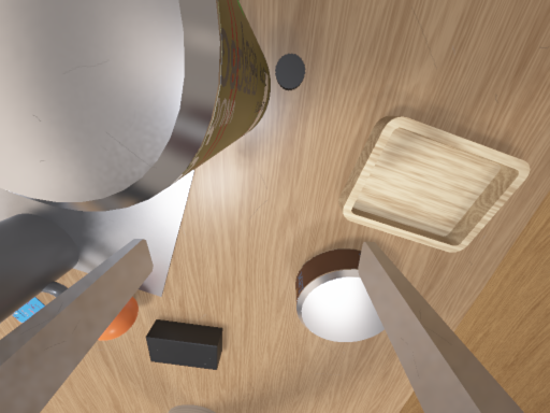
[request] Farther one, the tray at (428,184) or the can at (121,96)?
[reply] tray
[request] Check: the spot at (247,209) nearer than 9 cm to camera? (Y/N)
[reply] N
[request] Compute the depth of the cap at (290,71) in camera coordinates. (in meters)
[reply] 0.122
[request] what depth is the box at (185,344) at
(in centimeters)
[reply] 22.9
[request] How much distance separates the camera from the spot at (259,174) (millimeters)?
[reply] 168
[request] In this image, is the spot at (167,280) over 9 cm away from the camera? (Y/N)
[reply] Y
